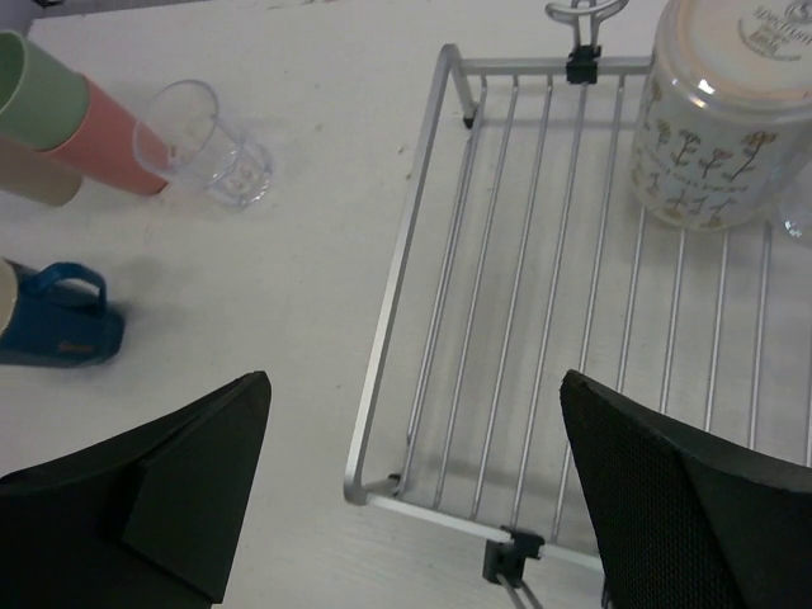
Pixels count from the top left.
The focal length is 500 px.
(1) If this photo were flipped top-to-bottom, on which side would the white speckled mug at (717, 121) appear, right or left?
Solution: Right.
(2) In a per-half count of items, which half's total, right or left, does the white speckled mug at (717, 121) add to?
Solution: Right.
